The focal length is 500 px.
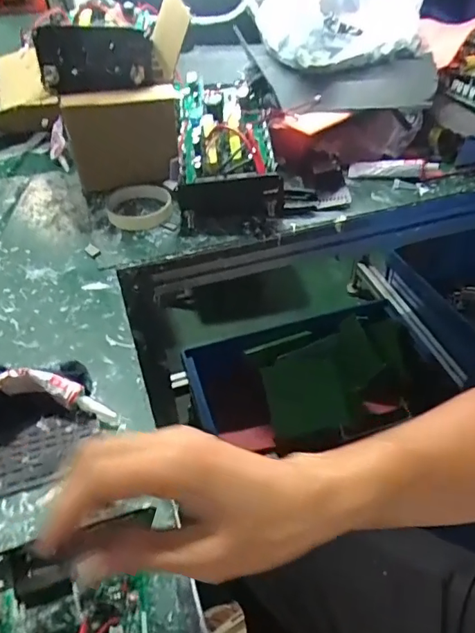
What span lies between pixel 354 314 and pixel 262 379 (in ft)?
0.86

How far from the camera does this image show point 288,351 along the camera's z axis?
1140 millimetres

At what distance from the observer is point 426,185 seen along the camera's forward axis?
0.70 meters

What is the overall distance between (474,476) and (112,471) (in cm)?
23.6

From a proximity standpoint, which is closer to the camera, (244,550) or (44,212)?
(244,550)

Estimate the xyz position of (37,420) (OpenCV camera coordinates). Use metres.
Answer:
(-0.170, 0.088, 0.427)

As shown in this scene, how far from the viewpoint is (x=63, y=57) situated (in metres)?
0.59

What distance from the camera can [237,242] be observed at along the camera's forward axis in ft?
2.05

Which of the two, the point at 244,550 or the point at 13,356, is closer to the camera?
the point at 244,550

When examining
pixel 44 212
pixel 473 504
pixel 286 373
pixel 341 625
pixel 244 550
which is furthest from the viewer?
pixel 286 373

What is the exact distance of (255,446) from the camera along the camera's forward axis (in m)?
1.07

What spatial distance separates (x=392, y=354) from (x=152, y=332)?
2.175ft

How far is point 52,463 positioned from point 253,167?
1.383ft

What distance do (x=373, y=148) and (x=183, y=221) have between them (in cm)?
32.6

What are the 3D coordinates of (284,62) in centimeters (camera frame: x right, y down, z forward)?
(7.3, -39.3, 77.7)

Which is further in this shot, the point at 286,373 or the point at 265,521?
the point at 286,373

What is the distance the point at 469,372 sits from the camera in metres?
1.18

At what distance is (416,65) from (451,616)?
0.71 m

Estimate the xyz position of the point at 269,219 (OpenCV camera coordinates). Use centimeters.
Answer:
(4.0, -12.2, 63.6)

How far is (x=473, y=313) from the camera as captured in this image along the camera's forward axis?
4.788ft

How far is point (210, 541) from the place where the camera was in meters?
0.23

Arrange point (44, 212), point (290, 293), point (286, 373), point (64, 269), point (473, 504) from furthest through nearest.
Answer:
1. point (290, 293)
2. point (286, 373)
3. point (44, 212)
4. point (64, 269)
5. point (473, 504)

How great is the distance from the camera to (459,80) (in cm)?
78.0
